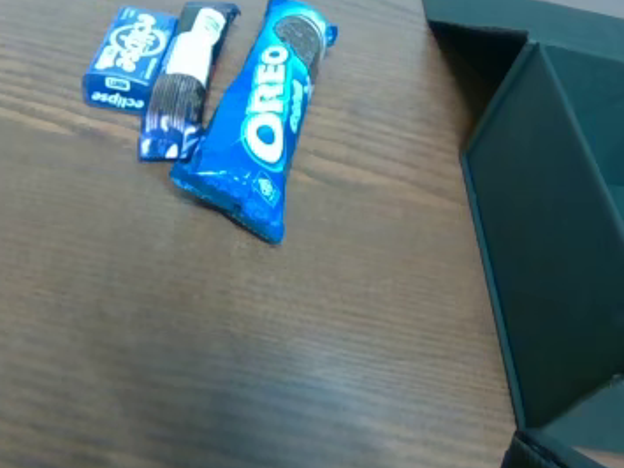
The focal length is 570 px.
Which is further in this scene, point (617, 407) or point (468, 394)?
point (468, 394)

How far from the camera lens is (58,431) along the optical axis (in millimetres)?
196

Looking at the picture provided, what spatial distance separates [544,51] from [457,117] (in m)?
0.091

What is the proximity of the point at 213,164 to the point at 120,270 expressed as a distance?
0.064 meters

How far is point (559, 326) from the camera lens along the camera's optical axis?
0.801 ft

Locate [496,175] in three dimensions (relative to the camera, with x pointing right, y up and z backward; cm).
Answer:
(9.7, 3.1, -32.3)

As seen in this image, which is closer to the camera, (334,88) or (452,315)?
(452,315)

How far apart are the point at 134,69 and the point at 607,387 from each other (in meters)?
0.263

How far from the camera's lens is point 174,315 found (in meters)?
0.240

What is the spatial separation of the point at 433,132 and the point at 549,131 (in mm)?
99

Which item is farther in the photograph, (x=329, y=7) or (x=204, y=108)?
(x=329, y=7)

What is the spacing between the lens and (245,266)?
0.268 meters

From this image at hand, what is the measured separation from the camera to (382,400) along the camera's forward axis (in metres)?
0.242

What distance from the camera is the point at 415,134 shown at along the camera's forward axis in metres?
0.369

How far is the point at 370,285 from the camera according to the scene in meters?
0.280

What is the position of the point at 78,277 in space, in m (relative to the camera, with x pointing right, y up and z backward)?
(-0.103, -0.019, -0.239)

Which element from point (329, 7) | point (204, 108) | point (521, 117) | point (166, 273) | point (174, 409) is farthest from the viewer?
point (329, 7)

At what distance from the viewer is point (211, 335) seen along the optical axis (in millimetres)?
240

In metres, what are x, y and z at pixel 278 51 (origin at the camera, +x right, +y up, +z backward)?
(-0.019, 0.099, -0.314)

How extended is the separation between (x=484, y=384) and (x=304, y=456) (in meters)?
0.091

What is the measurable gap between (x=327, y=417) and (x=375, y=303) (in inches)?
2.53

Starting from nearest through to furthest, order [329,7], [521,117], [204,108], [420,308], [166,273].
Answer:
[166,273] → [420,308] → [521,117] → [204,108] → [329,7]

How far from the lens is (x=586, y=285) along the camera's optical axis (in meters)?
0.235
